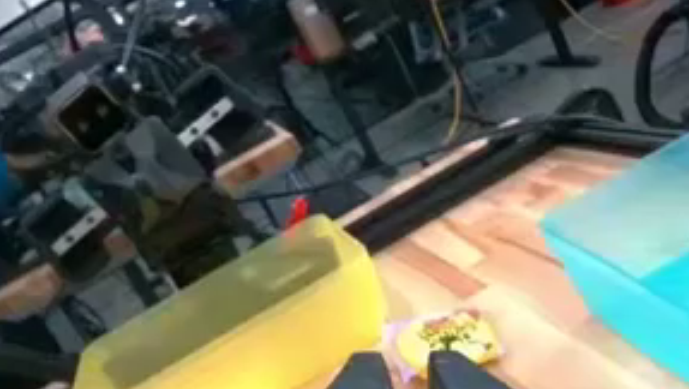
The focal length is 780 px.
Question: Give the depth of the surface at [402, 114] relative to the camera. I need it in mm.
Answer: 4541 mm

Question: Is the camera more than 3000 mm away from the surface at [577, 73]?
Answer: yes

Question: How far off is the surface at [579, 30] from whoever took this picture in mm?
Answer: 4946 mm

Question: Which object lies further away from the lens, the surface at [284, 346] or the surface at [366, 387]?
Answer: the surface at [284, 346]

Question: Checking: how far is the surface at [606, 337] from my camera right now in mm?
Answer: 443 mm

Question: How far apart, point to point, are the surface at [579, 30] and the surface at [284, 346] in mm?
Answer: 4771 mm

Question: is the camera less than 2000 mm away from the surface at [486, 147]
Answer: yes

